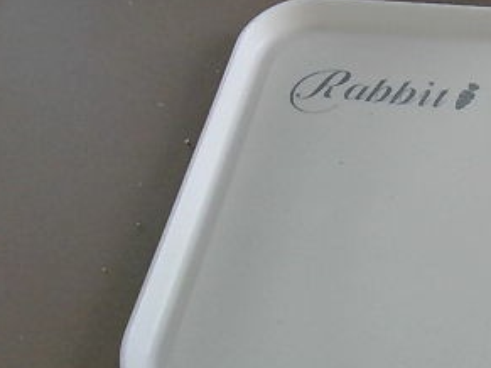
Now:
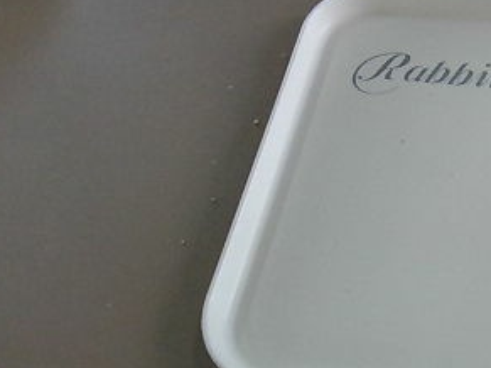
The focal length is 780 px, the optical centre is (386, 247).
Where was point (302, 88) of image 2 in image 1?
[236, 106]
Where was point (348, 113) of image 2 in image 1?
[284, 133]
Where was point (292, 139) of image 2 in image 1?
[224, 159]
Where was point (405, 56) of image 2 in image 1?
[346, 73]
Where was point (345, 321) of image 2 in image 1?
[275, 355]
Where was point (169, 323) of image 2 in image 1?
[86, 358]
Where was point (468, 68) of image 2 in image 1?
[411, 86]
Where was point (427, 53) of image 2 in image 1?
[369, 70]
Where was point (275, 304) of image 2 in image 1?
[202, 337]
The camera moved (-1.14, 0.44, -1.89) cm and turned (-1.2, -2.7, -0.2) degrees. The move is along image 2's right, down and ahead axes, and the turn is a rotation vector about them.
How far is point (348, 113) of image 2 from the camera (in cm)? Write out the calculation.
In image 1: (284, 133)
Lens distortion: small
Without the rotation = (284, 133) rotated by (1.2, 2.7, 0.2) degrees = (321, 117)
Disparity in x = 321 − 348 = -27 px
Pixels from centre = 321 − 386 = -65 px
Depth = (focal length × move right − pixels from centre × move ahead) / disparity = (780 × (-1.14) − (-65) × (-1.89)) / (-27) = (-889.2 − 122.85) / (-27) = -1012.05 / (-27) = 37.5 cm
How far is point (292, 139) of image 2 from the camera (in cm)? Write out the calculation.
In image 1: (224, 159)
Lens distortion: small
Without the rotation = (224, 159) rotated by (1.2, 2.7, 0.2) degrees = (262, 143)
Disparity in x = 262 − 292 = -30 px
Pixels from centre = 262 − 386 = -124 px
Depth = (focal length × move right − pixels from centre × move ahead) / disparity = (780 × (-1.14) − (-124) × (-1.89)) / (-30) = (-889.2 − 234.36) / (-30) = -1123.56 / (-30) = 37.5 cm
